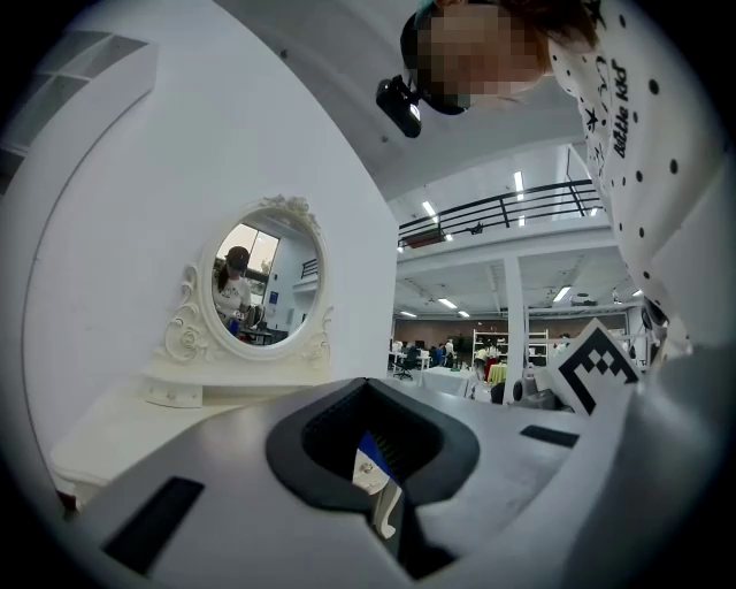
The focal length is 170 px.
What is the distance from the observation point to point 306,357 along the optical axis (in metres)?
0.723

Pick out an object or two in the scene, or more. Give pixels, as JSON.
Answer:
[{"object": "oval mirror", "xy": [266, 277]}]

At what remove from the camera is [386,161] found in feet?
12.349

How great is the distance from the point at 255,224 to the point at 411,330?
554.3cm

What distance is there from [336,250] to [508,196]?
143.12 inches

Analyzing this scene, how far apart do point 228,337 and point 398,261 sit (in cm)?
370.8

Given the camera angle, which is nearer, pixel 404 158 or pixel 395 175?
pixel 404 158

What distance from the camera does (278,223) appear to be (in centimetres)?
70.0

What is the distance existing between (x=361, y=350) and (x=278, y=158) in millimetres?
1112

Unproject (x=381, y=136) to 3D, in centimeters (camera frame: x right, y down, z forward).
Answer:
(33.3, -372.8, 323.8)

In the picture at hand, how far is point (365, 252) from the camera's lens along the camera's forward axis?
1105 mm

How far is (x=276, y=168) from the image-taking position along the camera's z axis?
0.653 meters

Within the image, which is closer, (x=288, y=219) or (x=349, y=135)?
(x=288, y=219)

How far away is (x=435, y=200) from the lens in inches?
168.08

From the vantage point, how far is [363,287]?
106.2 centimetres

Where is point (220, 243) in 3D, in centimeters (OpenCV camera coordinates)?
(-52.0, -18.6, 50.0)

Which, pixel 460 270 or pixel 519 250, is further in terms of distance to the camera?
pixel 460 270

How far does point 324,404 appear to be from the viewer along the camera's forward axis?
0.250 feet
